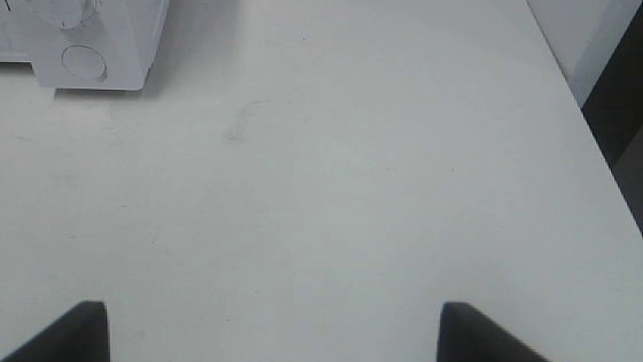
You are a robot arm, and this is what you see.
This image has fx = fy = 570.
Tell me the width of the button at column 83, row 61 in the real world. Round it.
4 cm
